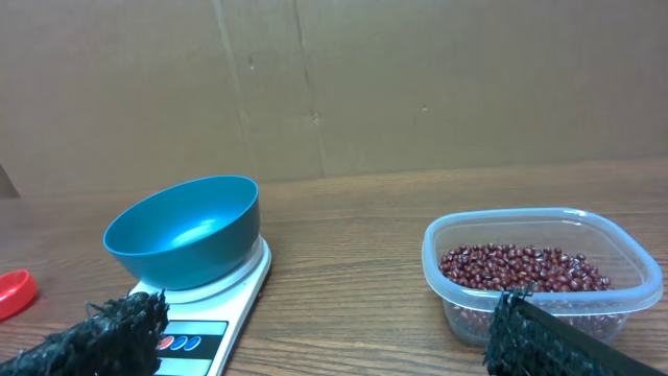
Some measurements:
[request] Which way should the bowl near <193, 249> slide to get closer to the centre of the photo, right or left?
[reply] right
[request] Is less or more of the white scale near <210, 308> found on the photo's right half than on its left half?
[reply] less
